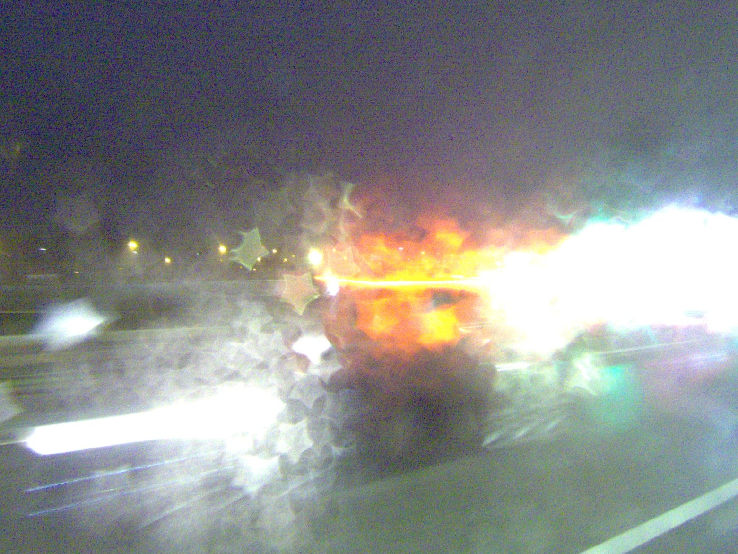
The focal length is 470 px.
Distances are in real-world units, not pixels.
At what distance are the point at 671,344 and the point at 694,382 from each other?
5.30m

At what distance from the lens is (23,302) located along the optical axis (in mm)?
8214

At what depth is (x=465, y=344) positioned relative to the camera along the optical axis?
3983 millimetres

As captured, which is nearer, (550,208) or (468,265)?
(550,208)

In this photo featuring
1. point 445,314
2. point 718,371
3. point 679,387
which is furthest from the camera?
point 718,371

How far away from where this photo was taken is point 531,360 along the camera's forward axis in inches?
166

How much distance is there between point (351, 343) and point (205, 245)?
897cm

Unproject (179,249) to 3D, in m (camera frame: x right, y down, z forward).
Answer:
(-4.93, -0.70, 11.80)

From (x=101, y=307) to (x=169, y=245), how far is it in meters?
3.20

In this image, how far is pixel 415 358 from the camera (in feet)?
11.5

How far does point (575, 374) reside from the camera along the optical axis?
4863 millimetres

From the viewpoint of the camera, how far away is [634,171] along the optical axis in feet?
48.8

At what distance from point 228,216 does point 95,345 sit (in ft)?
22.8

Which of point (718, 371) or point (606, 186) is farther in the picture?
point (606, 186)

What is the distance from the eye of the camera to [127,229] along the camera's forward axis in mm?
12954

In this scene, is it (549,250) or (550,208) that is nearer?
(550,208)

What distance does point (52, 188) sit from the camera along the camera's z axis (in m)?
10.5

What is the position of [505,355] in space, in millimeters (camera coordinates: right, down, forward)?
(1140, 632, 3987)

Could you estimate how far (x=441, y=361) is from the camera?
3636 millimetres

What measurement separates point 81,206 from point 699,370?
45.1 feet

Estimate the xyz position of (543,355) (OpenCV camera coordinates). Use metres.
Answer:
(1.59, 0.69, 4.35)

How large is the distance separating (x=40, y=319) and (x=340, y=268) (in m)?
7.05

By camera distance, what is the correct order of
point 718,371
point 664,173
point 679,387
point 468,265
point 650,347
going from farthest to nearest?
point 468,265 → point 664,173 → point 650,347 → point 718,371 → point 679,387
